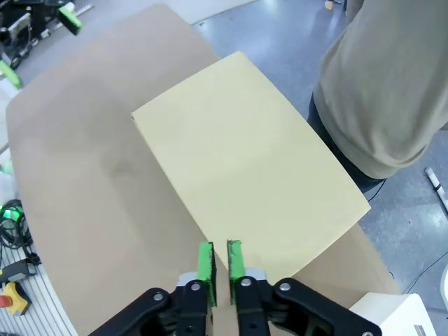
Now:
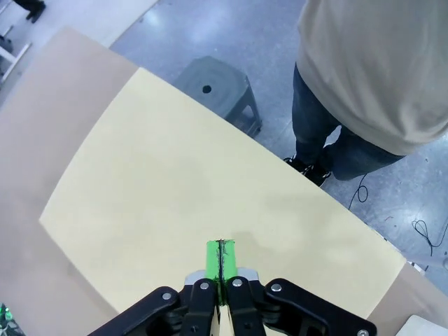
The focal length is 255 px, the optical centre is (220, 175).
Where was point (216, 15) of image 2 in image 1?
[268, 42]
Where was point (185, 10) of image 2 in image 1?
[242, 28]
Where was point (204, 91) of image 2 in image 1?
hidden
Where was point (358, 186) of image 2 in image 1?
hidden
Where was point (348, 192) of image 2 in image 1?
hidden
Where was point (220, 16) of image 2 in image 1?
[271, 45]
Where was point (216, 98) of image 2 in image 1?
hidden
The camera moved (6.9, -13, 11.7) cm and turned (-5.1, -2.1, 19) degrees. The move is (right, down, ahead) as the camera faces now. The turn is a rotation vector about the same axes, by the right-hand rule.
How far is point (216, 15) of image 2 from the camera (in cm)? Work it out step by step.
In image 1: (268, 42)
Lens distortion: too large to triangulate
Estimated depth ≈ 137.6 cm
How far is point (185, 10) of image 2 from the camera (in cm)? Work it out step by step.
In image 1: (242, 28)
Lens distortion: too large to triangulate
Estimated depth ≈ 145.6 cm
